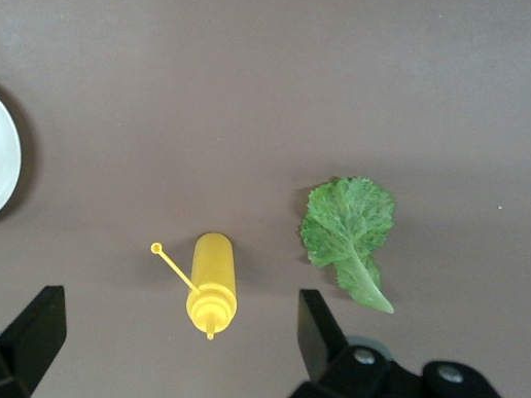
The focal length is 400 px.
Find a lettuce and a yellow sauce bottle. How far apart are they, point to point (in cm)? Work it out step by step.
Lettuce: pixel (347, 222), depth ~ 48.1 cm
Yellow sauce bottle: pixel (212, 284), depth ~ 37.5 cm
Difference in the image plane ~ 16.8 cm
Depth difference = 48.1 - 37.5 = 10.6 cm
Distance = sqrt(difference in the image plane**2 + depth difference**2) = sqrt(16.8**2 + 10.6**2) = 19.9 cm
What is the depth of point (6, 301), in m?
0.525
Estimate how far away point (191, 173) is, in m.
0.493
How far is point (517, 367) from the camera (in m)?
0.528
